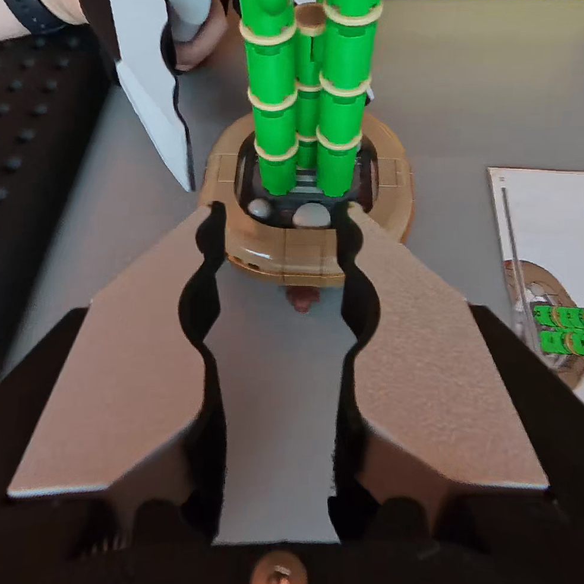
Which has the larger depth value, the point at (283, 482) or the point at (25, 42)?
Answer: point at (25, 42)
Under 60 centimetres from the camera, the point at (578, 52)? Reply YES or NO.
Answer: YES
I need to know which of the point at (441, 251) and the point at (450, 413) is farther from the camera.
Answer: point at (441, 251)
